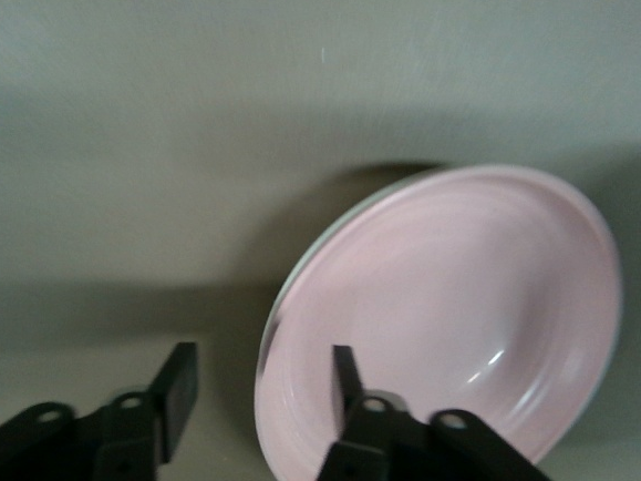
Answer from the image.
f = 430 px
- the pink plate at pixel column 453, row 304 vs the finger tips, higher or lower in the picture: Higher
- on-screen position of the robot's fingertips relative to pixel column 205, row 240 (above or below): Below
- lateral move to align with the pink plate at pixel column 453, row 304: Right 9.2 cm
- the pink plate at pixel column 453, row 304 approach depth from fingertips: 5.3 cm
